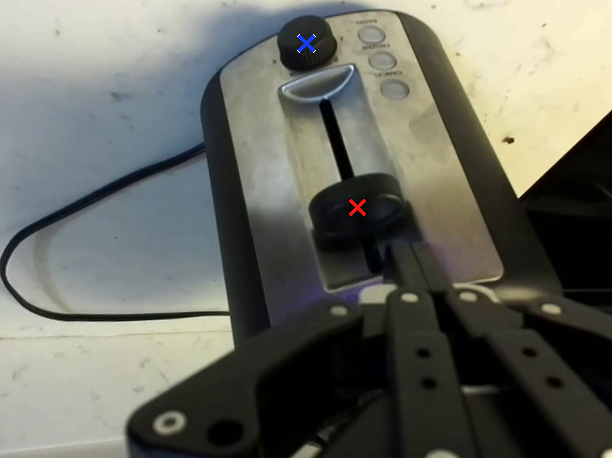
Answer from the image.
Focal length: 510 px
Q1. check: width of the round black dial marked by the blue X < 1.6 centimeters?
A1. No

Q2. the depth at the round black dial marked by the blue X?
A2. Around 23.1 centimeters

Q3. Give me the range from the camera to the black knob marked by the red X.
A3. Around 18.9 centimeters

